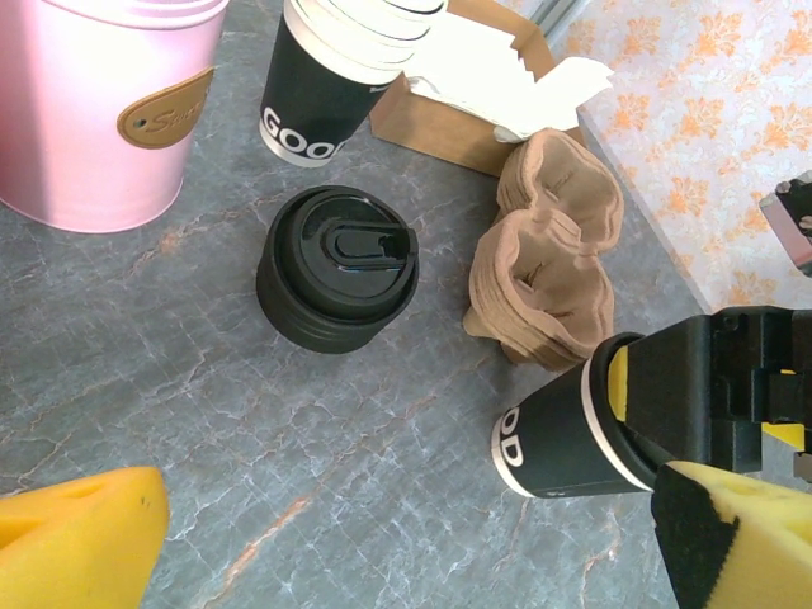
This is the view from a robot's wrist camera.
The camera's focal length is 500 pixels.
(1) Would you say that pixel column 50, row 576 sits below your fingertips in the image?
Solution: yes
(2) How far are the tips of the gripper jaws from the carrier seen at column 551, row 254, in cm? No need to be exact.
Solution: 32
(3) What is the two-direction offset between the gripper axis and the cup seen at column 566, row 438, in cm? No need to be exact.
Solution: 9 right; 11 down
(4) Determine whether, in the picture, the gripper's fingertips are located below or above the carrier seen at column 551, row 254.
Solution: below
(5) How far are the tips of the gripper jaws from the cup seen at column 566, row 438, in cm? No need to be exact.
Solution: 20
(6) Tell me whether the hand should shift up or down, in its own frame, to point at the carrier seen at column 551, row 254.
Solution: down
